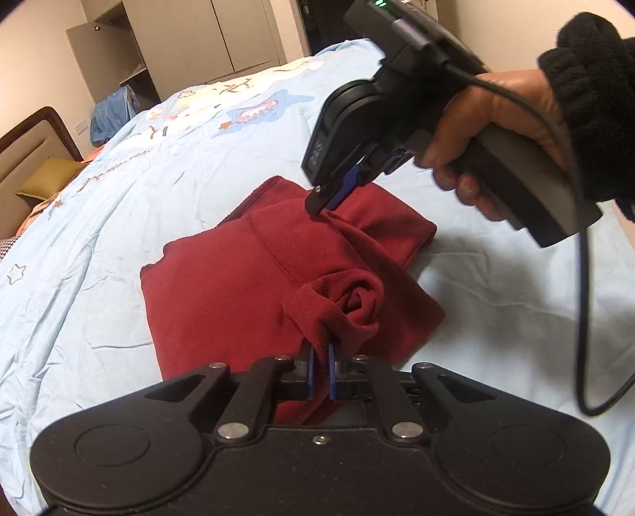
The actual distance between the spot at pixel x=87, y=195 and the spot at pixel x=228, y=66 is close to 215.5 centimetres.
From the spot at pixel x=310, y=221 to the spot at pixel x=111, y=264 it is 36.6 centimetres.
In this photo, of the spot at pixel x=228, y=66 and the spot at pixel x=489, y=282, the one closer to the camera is the spot at pixel x=489, y=282.
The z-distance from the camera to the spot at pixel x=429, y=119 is 14.7 centimetres.
